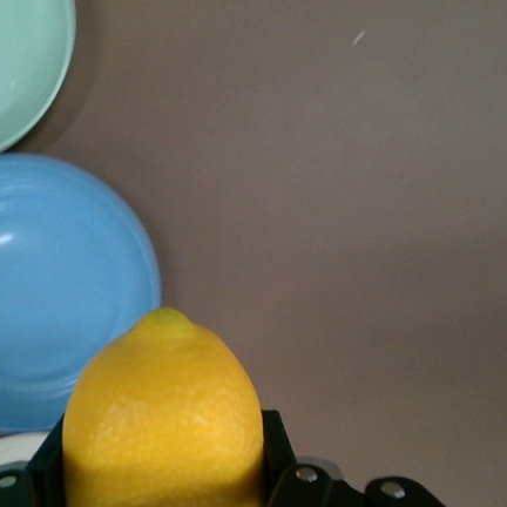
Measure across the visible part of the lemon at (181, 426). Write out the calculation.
Actual size ≈ 5.5 cm
Edge pixels: (63, 426), (261, 426)
Size in the image = 261 - 63 = 198 px
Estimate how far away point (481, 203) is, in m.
0.36
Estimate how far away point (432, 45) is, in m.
0.35
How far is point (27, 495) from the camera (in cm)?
10.6
